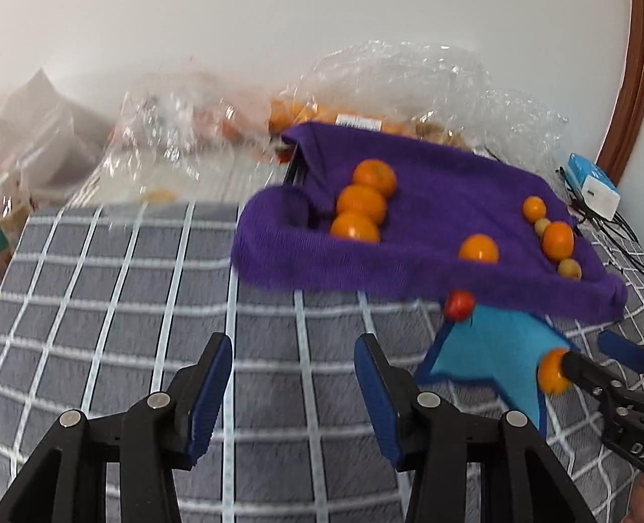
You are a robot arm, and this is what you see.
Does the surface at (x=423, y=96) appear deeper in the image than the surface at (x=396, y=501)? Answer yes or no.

Yes

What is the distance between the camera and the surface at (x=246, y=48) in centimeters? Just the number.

36

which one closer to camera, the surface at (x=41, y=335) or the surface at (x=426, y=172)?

surface at (x=41, y=335)

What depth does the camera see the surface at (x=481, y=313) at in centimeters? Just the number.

21

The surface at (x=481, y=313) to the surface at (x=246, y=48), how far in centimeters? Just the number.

44

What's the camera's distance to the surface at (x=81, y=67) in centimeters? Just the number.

33

